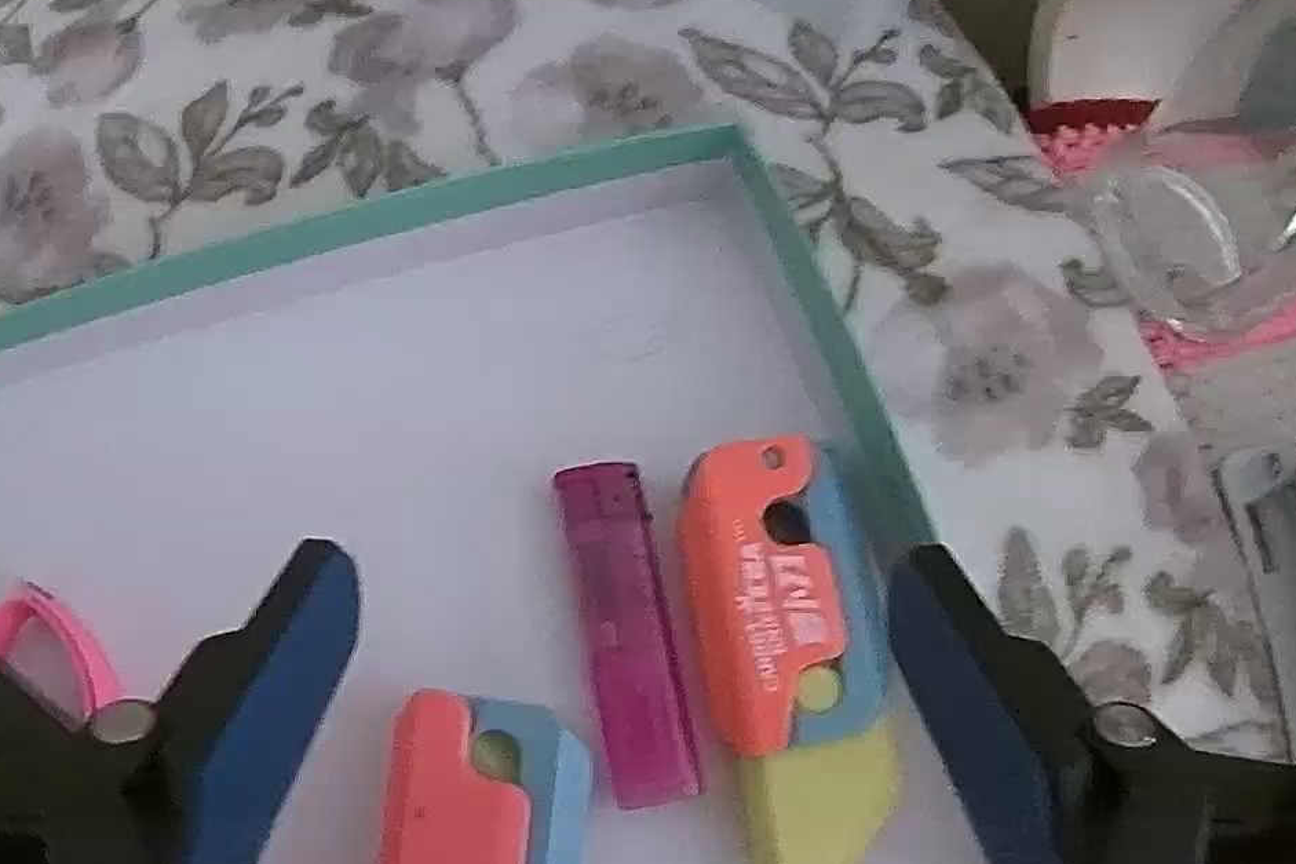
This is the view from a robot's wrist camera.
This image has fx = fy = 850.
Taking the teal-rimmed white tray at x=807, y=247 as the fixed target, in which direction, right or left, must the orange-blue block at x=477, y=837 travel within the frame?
right

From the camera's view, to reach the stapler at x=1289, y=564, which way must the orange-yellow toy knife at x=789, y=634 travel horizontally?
right

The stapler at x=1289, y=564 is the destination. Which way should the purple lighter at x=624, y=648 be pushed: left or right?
right

